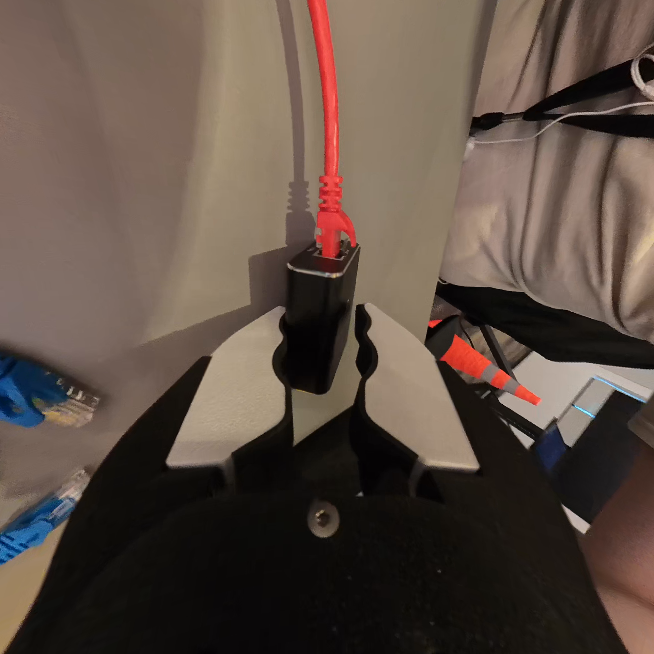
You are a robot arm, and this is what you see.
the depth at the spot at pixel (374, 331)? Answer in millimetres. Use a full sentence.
In camera coordinates, the spot at pixel (374, 331) has a depth of 107 millimetres.

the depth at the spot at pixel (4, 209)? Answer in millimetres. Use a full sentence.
In camera coordinates, the spot at pixel (4, 209) has a depth of 73 millimetres.

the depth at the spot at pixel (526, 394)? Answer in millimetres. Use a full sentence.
In camera coordinates, the spot at pixel (526, 394) has a depth of 1544 millimetres.

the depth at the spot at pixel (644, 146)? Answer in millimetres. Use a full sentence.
In camera coordinates, the spot at pixel (644, 146) has a depth of 190 millimetres.

